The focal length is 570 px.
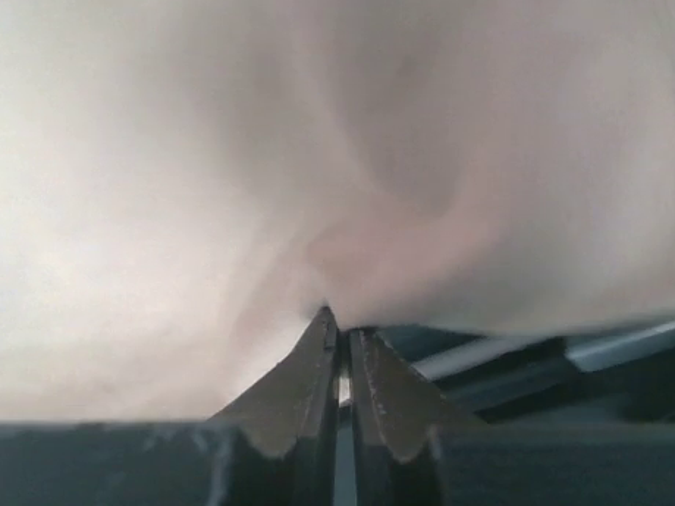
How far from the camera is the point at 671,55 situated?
0.12 m

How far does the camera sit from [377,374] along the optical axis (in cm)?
9.4

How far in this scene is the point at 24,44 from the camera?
0.15 m

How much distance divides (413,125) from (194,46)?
0.199ft

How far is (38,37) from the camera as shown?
15.2cm

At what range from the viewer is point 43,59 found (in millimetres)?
157

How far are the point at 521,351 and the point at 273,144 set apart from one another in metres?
0.10

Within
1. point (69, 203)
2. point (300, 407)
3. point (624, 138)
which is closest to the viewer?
point (300, 407)

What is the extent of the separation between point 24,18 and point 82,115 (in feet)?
0.10

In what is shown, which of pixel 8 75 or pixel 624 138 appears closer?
pixel 624 138

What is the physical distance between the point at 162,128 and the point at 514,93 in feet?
0.32

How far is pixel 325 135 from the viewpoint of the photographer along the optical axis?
15.7 cm

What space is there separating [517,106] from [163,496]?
0.13m

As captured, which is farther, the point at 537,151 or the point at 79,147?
the point at 79,147

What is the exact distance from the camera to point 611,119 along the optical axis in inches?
5.11

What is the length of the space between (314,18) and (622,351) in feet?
0.42

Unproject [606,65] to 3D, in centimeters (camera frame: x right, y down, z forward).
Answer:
(6.0, -4.2, 12.4)

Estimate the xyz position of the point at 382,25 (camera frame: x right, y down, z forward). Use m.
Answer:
(0.011, -0.054, 0.134)

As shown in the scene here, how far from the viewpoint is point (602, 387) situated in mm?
172

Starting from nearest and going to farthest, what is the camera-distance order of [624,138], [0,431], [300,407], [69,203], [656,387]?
[0,431] < [300,407] < [624,138] < [656,387] < [69,203]

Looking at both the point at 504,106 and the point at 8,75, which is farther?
the point at 8,75

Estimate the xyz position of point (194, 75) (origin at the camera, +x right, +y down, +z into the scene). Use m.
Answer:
(-0.038, -0.048, 0.153)

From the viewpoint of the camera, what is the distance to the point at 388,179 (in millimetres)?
160
